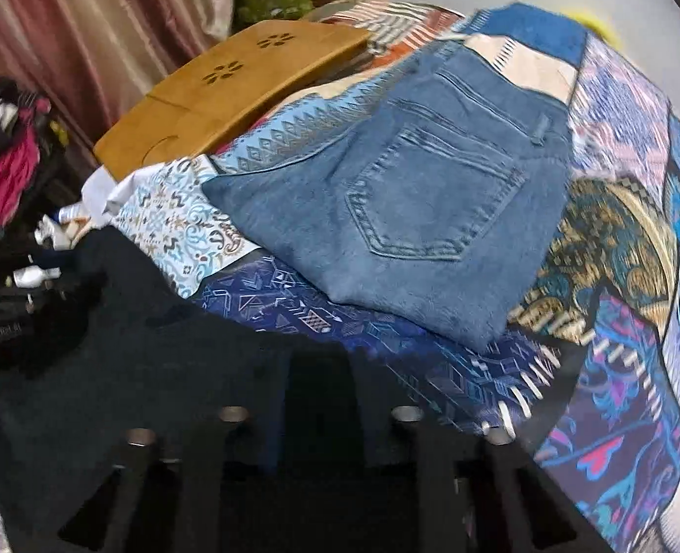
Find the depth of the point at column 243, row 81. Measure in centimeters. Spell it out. Forty centimetres.
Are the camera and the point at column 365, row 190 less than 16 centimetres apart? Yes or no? No.
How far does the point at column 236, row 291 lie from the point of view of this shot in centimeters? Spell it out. Twenty centimetres.
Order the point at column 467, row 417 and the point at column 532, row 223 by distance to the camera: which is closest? The point at column 467, row 417.
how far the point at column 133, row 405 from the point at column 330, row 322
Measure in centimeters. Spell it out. Eleven centimetres.
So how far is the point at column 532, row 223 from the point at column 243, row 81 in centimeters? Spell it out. Forty-five centimetres.
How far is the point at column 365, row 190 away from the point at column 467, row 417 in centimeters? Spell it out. Eighteen centimetres.
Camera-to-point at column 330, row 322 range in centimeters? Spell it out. Sixteen centimetres.
